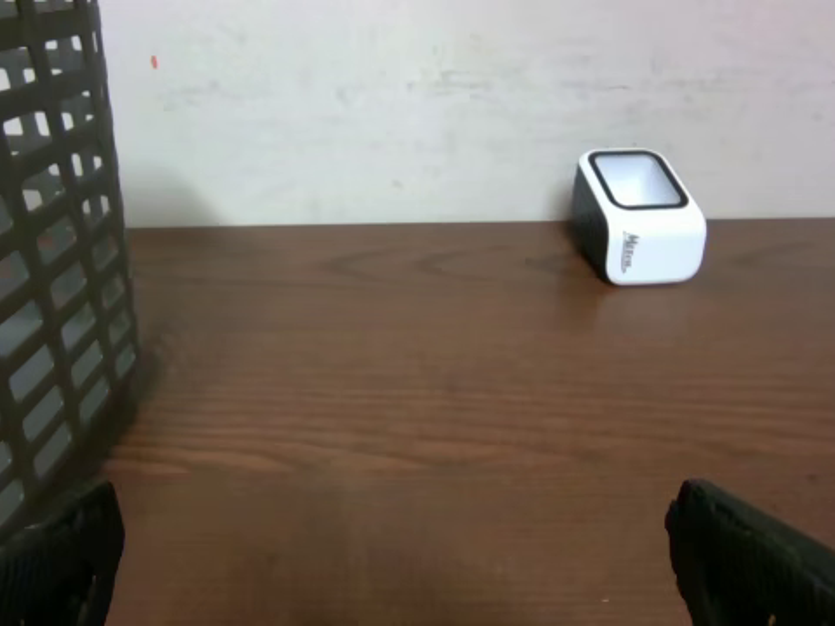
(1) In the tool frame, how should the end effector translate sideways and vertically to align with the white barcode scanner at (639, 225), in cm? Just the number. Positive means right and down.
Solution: +21, +7
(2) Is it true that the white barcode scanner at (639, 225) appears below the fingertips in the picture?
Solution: no
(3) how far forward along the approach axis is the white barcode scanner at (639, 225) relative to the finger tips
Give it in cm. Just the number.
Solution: 39
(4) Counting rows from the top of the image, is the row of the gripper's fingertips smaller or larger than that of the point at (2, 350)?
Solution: larger
